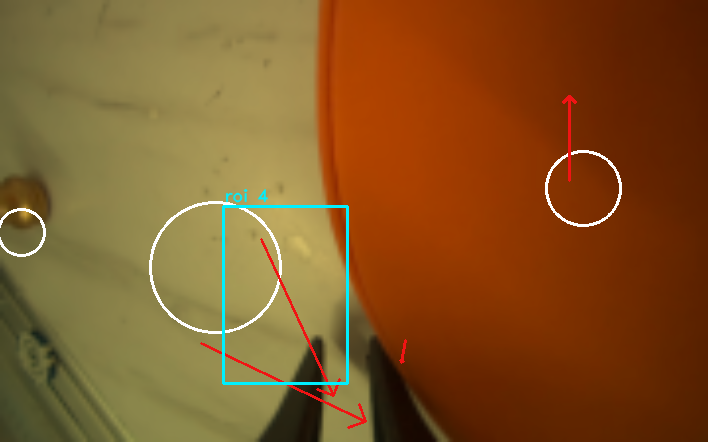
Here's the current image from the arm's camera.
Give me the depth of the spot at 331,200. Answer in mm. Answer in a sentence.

Relative to the camera, the spot at 331,200 sits at a depth of 84 mm.

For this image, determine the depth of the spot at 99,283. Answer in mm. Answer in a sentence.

The distance from the camera to the spot at 99,283 is 145 mm.

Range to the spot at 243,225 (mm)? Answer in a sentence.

The camera sees the spot at 243,225 at a depth of 108 mm.

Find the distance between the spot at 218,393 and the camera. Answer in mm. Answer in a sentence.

The camera's distance to the spot at 218,393 comes out to 129 mm.

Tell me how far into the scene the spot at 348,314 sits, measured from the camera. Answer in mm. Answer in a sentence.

The camera is separated from the spot at 348,314 by 100 mm.

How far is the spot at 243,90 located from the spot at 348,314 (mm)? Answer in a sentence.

The distance of the spot at 243,90 from the spot at 348,314 is about 94 mm.

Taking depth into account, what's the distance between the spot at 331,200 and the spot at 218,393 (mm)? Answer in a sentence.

The Euclidean distance from the spot at 331,200 to the spot at 218,393 measures 120 mm.

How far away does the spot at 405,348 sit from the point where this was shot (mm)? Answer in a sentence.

The camera's distance to the spot at 405,348 comes out to 82 mm.

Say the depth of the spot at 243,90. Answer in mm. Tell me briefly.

The depth of the spot at 243,90 is 99 mm.

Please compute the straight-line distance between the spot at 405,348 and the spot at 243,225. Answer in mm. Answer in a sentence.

Measured point to point, the spot at 405,348 and the spot at 243,225 are 79 mm apart.

